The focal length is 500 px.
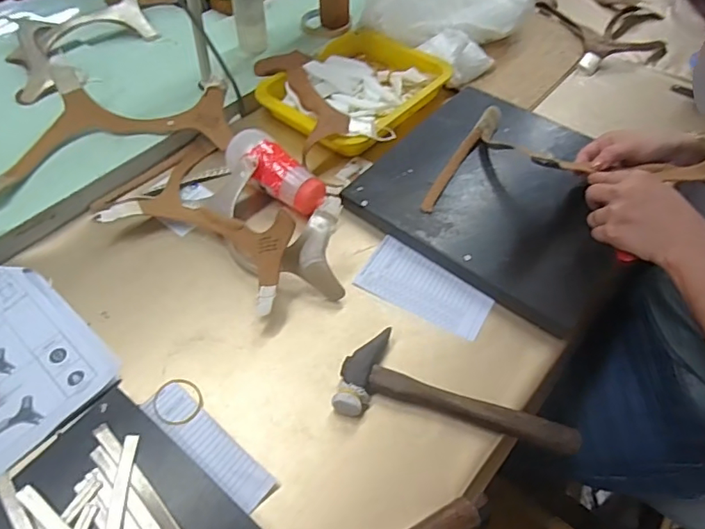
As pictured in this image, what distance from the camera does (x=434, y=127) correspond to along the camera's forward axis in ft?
2.324

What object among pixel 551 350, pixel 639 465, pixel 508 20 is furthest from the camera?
pixel 508 20

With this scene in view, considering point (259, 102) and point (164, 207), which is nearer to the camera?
point (164, 207)

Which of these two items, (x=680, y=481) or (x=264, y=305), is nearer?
(x=264, y=305)

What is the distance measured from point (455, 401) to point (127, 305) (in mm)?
351

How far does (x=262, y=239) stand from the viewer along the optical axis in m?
0.530

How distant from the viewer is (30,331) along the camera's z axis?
500mm

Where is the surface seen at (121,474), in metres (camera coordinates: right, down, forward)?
(-0.189, 0.171, 0.402)

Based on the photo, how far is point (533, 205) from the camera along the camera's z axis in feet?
2.023

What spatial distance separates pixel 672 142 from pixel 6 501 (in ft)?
2.386

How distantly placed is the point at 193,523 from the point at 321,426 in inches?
5.20

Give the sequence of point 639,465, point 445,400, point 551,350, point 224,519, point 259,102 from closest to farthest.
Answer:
point 224,519 → point 445,400 → point 551,350 → point 639,465 → point 259,102

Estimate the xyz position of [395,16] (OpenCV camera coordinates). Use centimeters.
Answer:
(6.7, -39.5, 81.5)

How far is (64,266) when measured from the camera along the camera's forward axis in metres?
0.552

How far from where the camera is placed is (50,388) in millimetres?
467

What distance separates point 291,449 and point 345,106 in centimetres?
47.9

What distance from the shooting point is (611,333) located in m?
0.598

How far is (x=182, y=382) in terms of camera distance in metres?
0.477

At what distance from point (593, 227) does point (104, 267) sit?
528 mm

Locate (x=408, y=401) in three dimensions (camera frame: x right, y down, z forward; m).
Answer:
(0.052, 0.128, 0.468)

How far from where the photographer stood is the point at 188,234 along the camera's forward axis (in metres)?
0.598

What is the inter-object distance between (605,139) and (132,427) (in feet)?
1.957
